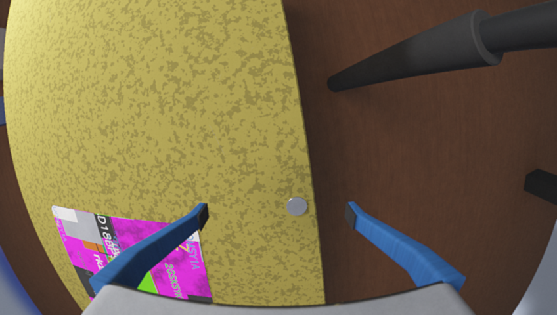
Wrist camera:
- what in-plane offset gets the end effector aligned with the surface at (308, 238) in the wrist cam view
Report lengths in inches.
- 1.6in right, then 3.9in down.
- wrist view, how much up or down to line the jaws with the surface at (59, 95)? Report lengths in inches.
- 4.2in up.
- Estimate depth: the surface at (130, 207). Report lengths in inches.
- Roughly 10.4in.
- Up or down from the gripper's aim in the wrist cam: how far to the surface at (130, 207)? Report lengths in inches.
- 2.4in down.
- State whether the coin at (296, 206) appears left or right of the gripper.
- Right.
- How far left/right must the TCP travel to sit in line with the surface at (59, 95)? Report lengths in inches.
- 13.2in left.
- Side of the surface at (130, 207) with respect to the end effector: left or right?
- Left.
